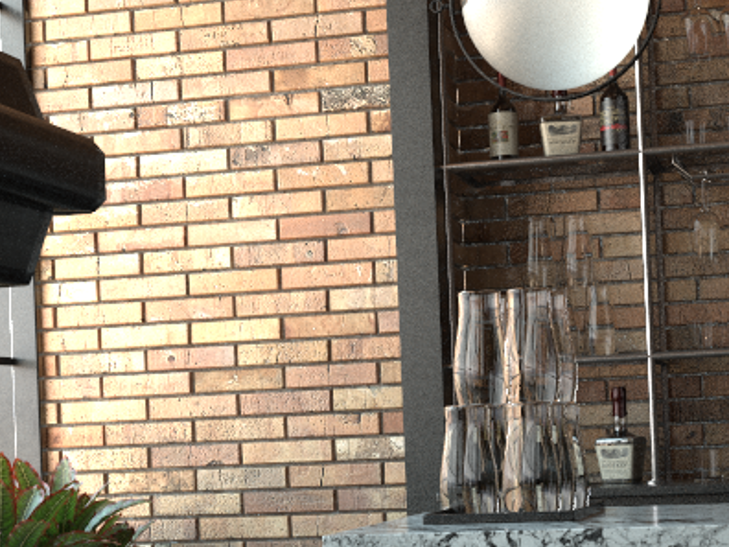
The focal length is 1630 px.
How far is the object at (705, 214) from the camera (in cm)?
457.9
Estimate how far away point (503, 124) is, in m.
4.793
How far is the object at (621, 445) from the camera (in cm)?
471.3
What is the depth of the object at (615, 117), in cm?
473.2
